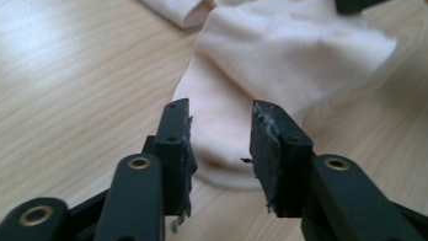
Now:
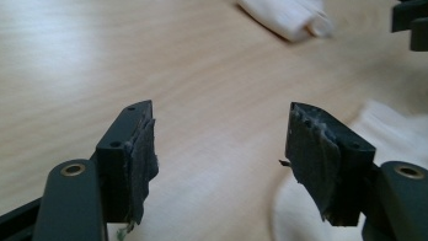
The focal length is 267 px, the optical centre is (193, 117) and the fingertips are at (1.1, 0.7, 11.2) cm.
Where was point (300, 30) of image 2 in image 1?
[194, 12]
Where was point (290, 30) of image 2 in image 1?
[182, 15]
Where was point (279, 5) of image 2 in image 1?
out of view
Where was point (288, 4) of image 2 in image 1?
out of view
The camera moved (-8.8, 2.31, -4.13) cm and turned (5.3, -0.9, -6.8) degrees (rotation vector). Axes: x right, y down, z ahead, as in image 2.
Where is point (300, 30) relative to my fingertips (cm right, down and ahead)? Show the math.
Same point in image 1: (194, 12)
Lens distortion: small
Corrected for the turn = (194, 12) rotated by (-5.3, 0.9, 6.8) degrees = (209, 41)
Parallax in x = 209 - 300 = -91 px
Pixels from centre = 209 - 193 = 16 px
Depth = (focal length · move right - pixels from centre · move ahead) / parallax = (267 · (-8.8) - 16 · (-4.13)) / (-91) = (-2349.6 - (-66.08)) / (-91) = -2283.52 / (-91) = 25.1 cm
Right of the camera ≈ 10.2 cm
Down from the camera ≈ -8.3 cm
Offset = (right, down, depth) - fingertips = (10.2, -8.3, 25.1) - (1.1, 0.7, 11.2) = (9.1, -9.0, 13.9) cm
If I closed now, would that point be between the fingertips? no
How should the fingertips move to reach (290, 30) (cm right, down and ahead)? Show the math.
Same point in image 1: (182, 15)
Lens distortion: small
Corrected for the turn = (182, 15) rotated by (-5.3, 0.9, 6.8) degrees = (197, 42)
Parallax in x = 197 - 290 = -93 px
Pixels from centre = 197 - 193 = 4 px
Depth = (focal length · move right - pixels from centre · move ahead) / parallax = (267 · (-8.8) - 4 · (-4.13)) / (-93) = (-2349.6 - (-16.52)) / (-93) = -2333.08 / (-93) = 25.1 cm
Right of the camera ≈ 9.3 cm
Down from the camera ≈ -8.3 cm
Offset = (right, down, depth) - fingertips = (9.3, -8.3, 25.1) - (1.1, 0.7, 11.2) = (8.2, -9.0, 13.9) cm
If I closed now, would that point be between the fingertips? no
